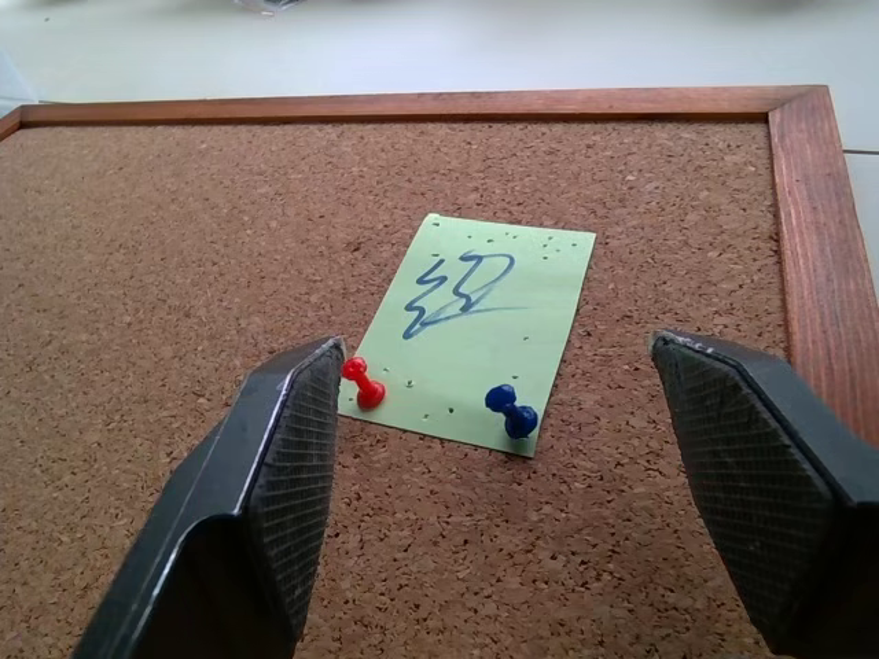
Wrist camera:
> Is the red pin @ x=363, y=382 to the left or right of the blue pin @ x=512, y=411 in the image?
left
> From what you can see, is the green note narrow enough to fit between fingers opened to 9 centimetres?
Yes.
